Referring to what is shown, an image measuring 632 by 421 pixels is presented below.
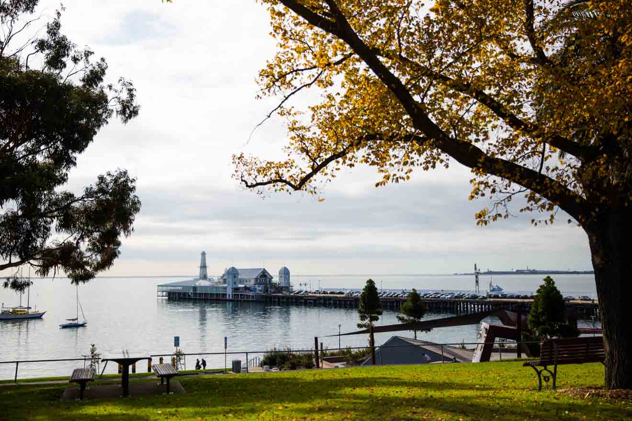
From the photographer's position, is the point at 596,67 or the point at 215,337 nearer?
the point at 596,67

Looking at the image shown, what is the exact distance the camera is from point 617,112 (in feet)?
26.7

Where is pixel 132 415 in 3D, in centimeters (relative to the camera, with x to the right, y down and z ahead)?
(-287, 321, 814)

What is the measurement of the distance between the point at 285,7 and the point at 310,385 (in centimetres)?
790

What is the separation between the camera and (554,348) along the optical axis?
9.30 metres

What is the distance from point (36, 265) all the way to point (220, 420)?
1455 centimetres

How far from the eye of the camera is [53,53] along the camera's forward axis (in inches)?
765

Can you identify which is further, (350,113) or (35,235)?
(35,235)

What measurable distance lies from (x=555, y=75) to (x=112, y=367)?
4474 centimetres

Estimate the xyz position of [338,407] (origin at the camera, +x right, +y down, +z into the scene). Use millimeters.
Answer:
(349, 3025, 8000)

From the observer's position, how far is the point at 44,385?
45.9ft

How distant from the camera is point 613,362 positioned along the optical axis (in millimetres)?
8359

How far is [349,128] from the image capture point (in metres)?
10.2

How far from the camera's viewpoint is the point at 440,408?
7.47 meters

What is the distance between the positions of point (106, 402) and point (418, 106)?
26.1ft

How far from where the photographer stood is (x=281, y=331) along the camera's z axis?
245ft

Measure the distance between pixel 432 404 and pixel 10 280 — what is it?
63.3 ft

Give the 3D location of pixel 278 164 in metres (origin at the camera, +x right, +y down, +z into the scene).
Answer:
(-0.76, -0.93, 10.65)

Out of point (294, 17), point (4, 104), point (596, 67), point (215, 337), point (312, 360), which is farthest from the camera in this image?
point (215, 337)

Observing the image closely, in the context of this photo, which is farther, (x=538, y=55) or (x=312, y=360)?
(x=312, y=360)

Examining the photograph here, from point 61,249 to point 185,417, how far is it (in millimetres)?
13484

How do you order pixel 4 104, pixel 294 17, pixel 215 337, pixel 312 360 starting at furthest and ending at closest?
pixel 215 337
pixel 312 360
pixel 4 104
pixel 294 17

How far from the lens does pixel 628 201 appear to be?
8.53 meters
